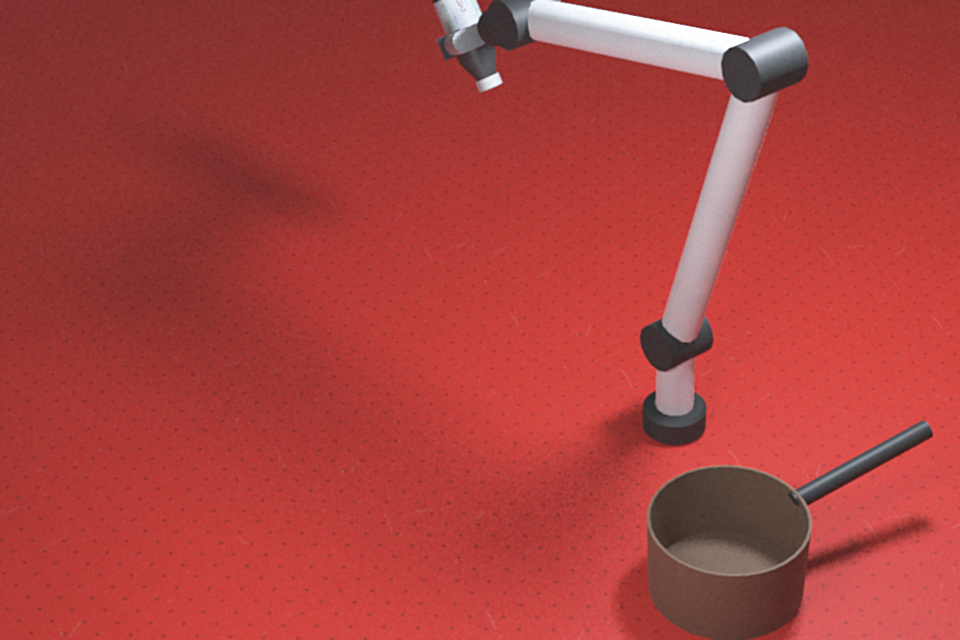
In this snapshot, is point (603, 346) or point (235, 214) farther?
point (235, 214)

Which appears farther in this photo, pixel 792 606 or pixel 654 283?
pixel 654 283

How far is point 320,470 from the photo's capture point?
215.2cm

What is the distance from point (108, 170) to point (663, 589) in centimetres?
119.5

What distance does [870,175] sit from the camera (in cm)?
262.3

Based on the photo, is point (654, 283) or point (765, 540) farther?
point (654, 283)

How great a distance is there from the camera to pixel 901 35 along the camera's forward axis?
9.702ft

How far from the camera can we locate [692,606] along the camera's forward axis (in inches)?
74.58

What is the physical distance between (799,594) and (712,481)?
15.5 centimetres

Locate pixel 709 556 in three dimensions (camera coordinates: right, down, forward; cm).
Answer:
(24.9, 25.6, 200.5)

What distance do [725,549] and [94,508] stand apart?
0.716m

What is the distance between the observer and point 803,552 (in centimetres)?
188.4

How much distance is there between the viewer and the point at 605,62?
2.923 metres

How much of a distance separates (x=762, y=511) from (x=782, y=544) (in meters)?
0.042

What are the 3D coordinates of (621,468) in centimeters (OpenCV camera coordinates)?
(16.3, 17.1, 213.4)

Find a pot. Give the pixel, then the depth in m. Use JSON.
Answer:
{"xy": [742, 540], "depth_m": 2.023}

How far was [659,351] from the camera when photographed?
82.46 inches

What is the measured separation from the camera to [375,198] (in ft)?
8.613
